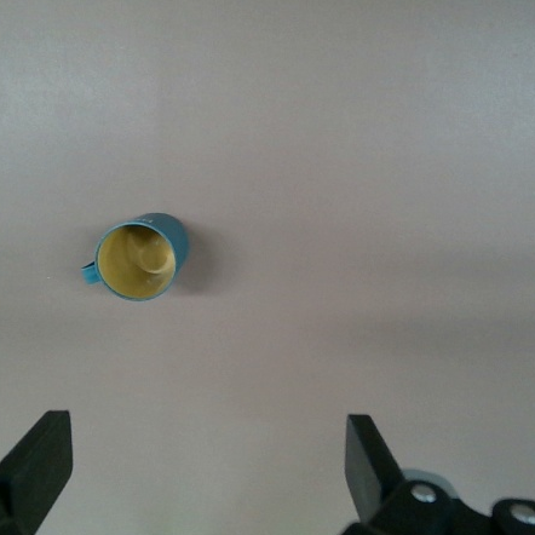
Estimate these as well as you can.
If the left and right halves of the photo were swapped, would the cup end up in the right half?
yes

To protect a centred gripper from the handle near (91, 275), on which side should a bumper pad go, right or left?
left

